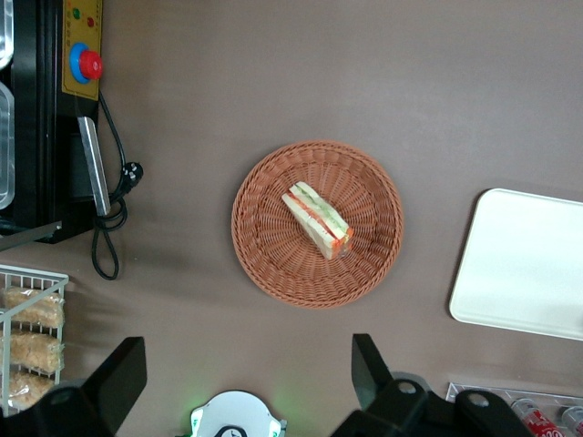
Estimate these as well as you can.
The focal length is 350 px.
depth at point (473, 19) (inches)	23
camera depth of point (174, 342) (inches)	28
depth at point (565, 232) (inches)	26
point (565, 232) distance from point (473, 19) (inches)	17
